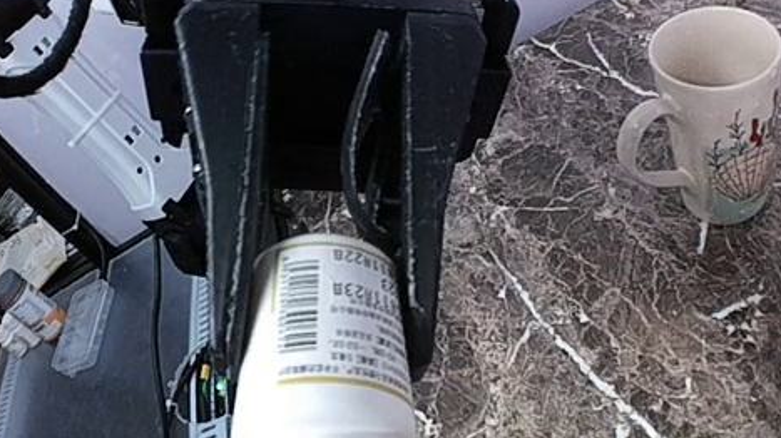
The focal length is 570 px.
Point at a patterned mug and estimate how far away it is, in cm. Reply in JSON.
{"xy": [714, 56], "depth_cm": 32.3}
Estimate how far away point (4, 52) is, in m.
0.371
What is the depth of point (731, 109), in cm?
27.8
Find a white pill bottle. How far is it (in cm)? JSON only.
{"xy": [325, 420], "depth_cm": 8.4}
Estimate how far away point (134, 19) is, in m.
0.255
